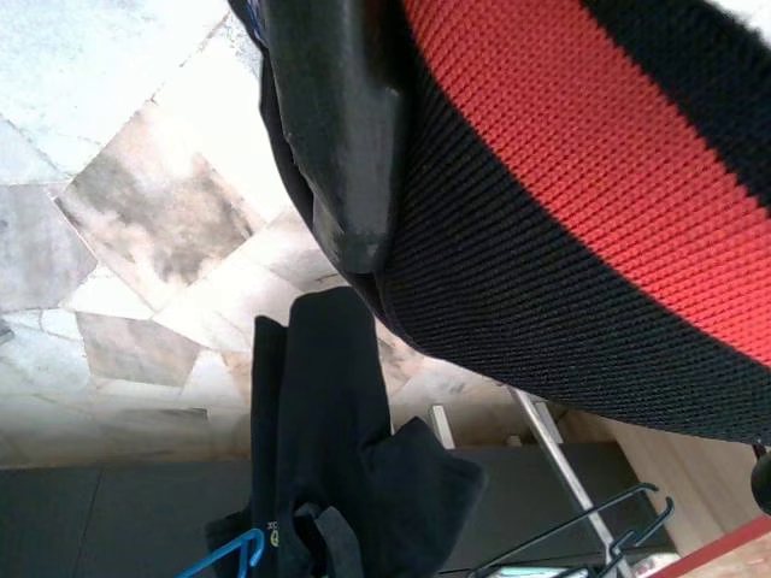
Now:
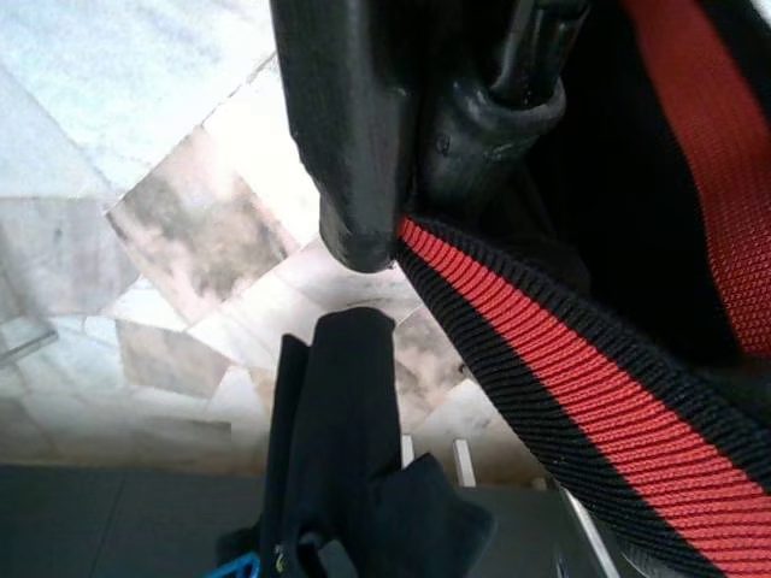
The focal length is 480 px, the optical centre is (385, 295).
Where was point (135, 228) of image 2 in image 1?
[88, 213]
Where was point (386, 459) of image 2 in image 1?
[376, 427]
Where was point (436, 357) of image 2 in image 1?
hidden
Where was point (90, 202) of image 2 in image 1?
[36, 188]
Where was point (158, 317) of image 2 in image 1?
[121, 306]
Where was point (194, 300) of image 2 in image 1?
[158, 286]
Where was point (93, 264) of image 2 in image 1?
[45, 255]
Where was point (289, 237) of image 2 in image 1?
[254, 214]
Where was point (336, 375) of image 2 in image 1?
[316, 348]
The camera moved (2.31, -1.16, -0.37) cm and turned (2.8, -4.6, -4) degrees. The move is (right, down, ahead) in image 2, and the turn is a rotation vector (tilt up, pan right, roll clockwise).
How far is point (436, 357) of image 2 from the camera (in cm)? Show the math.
Match in image 1: hidden, so can't triangulate
Depth: about 125.3 cm
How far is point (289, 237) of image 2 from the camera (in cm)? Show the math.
Match in image 1: (254, 214)
Lens distortion: small
Without the rotation = (254, 214) rotated by (-2.8, 4.6, 4) degrees = (300, 232)
Shift in x = 300 - 289 = 11 px
Pixels from centre = 300 - 385 = -85 px
Depth = (focal length * move right - pixels from centre * move ahead) / shift = (480 * 2.31 - (-85) * (-0.37)) / 11 = (1108.8 - 31.45) / 11 = 1077.35 / 11 = 97.9 cm
